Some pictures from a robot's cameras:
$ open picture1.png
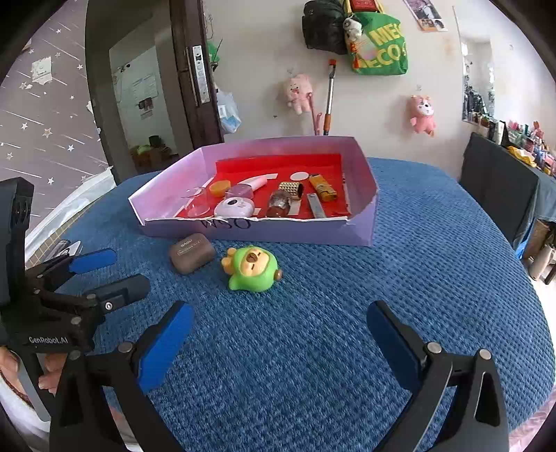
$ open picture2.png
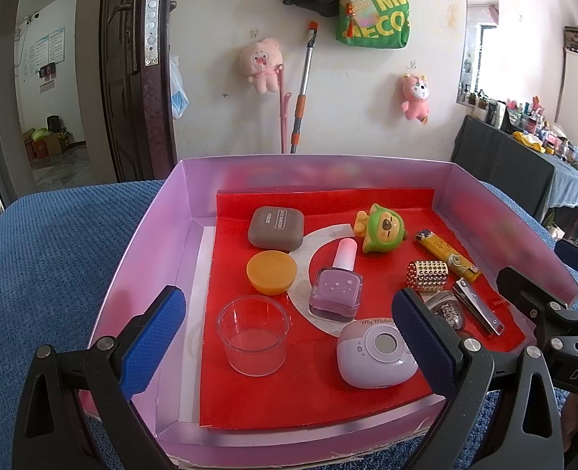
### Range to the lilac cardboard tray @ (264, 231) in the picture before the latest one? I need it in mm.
Depth: 220 mm.

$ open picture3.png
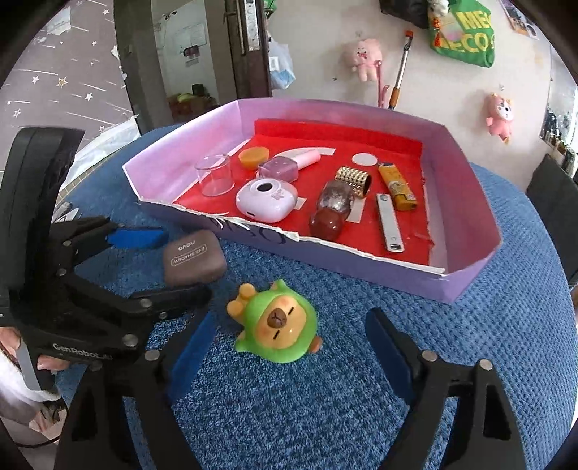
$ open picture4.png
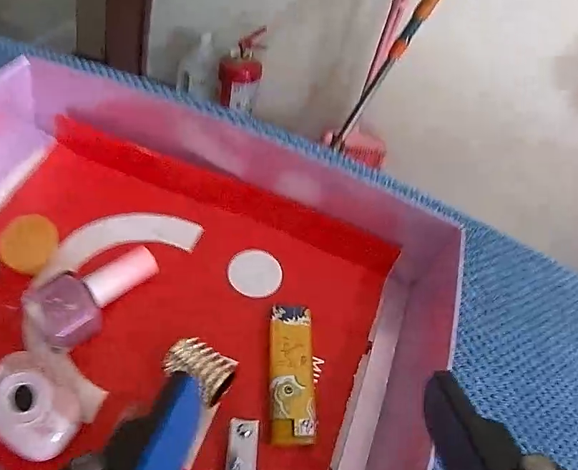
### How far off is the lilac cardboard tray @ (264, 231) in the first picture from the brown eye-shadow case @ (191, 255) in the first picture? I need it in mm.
About 80 mm, straight-line.

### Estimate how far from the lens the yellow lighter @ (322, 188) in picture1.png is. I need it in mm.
290 mm from the camera.

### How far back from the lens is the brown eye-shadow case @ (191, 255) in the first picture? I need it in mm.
I'd estimate 208 mm.

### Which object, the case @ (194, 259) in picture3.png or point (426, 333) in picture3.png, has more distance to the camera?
The case @ (194, 259) in picture3.png lies farther out.

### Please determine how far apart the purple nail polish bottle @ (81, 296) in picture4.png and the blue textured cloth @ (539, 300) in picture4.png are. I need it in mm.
It comes to 323 mm.

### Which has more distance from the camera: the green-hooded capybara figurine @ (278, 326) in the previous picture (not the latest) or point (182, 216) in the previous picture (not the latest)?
Point (182, 216) in the previous picture (not the latest) is deeper.

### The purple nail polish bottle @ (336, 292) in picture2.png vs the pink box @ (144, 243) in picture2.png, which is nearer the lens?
The pink box is nearer the lens.

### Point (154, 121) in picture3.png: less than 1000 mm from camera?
Nope

